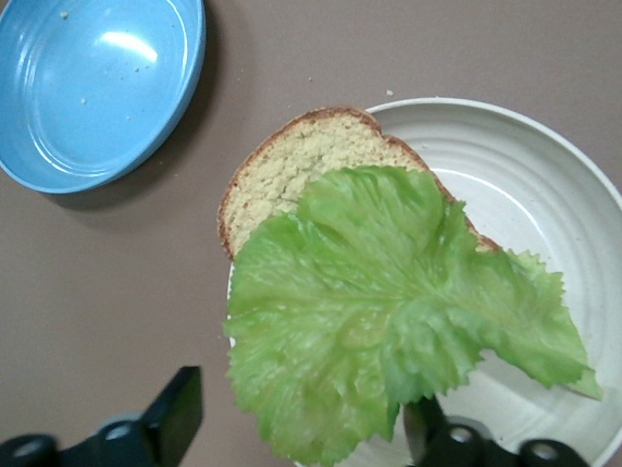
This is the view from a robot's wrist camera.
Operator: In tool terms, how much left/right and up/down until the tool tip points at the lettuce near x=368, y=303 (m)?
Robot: right by 0.021 m, up by 0.042 m
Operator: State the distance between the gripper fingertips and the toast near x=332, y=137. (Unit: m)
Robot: 0.117 m
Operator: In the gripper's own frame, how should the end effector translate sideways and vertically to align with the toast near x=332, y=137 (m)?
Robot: right by 0.011 m, up by 0.100 m
